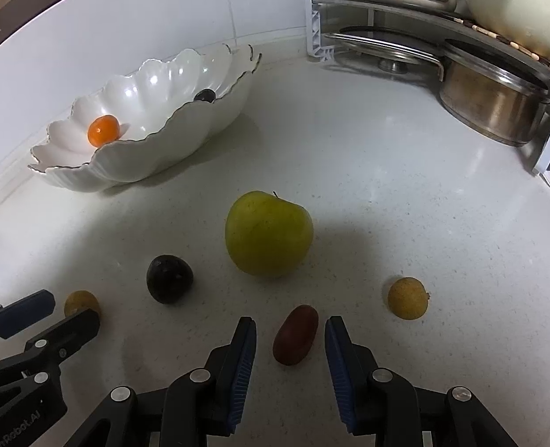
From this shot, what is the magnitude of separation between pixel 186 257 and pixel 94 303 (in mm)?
74

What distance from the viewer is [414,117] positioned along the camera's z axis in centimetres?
27.7

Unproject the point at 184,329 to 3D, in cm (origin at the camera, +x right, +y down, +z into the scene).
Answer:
(-5.4, 6.0, 14.5)

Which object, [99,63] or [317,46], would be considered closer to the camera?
[99,63]

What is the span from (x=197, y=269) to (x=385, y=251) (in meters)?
0.12

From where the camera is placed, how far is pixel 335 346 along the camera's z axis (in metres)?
0.09

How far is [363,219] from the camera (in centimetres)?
18.3

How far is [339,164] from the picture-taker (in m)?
0.22

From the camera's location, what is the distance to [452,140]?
0.24 m

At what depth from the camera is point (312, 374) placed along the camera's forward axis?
0.398 feet

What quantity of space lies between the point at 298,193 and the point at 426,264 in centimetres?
10.5

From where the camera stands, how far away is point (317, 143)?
24.7 centimetres

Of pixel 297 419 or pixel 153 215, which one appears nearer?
pixel 297 419

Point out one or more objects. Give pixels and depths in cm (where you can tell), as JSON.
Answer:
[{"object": "metal corner rack", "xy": [419, 15]}, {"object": "dark red oval fruit", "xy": [295, 334], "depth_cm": 12.3}, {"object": "small tan round fruit", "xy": [408, 298], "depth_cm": 12.4}, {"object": "short stem", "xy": [275, 195]}]

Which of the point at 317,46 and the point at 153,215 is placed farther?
the point at 317,46

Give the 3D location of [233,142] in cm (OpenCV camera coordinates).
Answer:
(-4.2, -8.2, 26.3)

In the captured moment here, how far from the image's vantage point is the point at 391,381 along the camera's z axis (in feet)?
0.21

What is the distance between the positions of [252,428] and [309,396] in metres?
0.03
